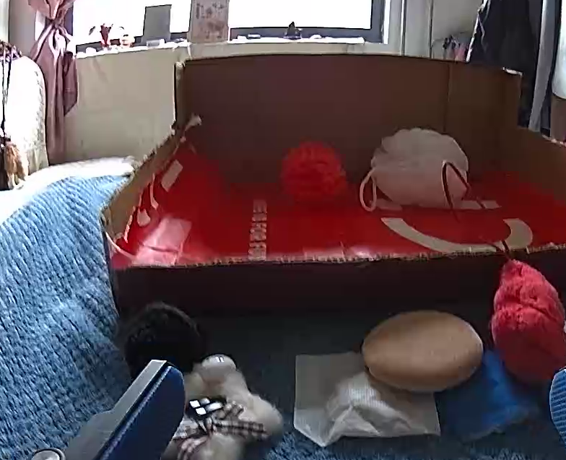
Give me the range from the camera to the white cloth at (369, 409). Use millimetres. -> ~170 millimetres
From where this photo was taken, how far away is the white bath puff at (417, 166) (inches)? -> ~15.2 inches
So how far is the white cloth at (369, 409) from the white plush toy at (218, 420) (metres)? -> ~0.061 metres
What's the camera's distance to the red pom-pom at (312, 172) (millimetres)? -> ~387 millimetres
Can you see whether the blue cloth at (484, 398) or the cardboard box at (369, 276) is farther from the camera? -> the cardboard box
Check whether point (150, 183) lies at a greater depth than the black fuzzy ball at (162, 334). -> yes
